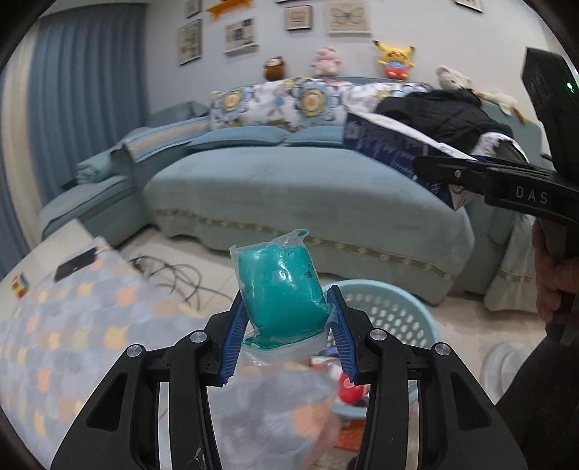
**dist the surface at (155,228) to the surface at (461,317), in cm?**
Somewhere around 177.6 centimeters.

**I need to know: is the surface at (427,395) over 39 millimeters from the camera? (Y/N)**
Y

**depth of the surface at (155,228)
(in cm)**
It's about 133.9 centimeters away.

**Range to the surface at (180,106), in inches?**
Around 62.3 inches.

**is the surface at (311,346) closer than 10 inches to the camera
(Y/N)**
Y

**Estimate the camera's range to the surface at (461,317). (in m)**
About 0.622 meters from the camera.

